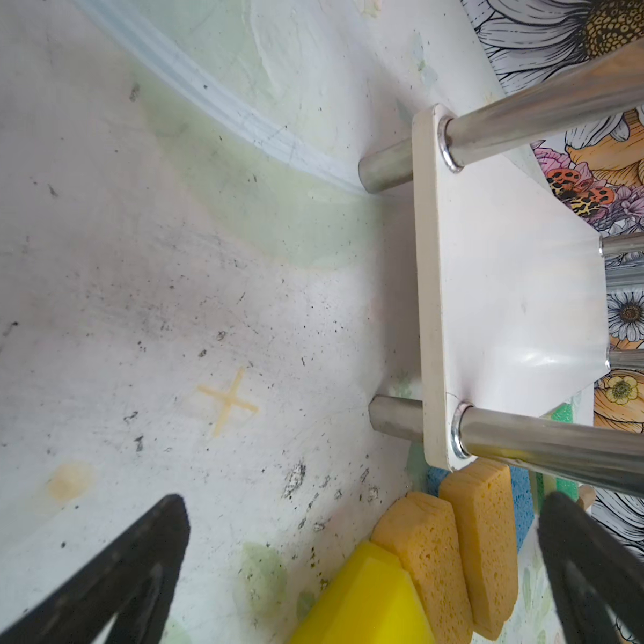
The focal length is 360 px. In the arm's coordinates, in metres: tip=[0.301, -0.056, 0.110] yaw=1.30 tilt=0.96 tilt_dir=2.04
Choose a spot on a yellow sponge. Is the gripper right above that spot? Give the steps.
Yellow sponge: at (416, 531)
Where the gripper would land: (199, 451)
Error right in the picture ≈ 0.128 m
Error up in the picture ≈ -0.065 m
Picture right, in the arm's axes = (cos(yaw), sin(yaw)) = (cos(1.30), sin(1.30)) = (0.267, 0.964)
Picture up, in the arm's axes = (-sin(yaw), cos(yaw)) = (-0.964, 0.267)
Move = error right × picture right + error up × picture up = 0.128 × (0.267, 0.964) + (-0.065) × (-0.964, 0.267) = (0.097, 0.106) m
Target = tip + move = (0.301, -0.056) + (0.097, 0.106) = (0.398, 0.050) m
Distance to move = √(0.097² + 0.106²) = 0.144 m
Lined up (within 0.02 m)? 0.144 ≥ 0.02, so no
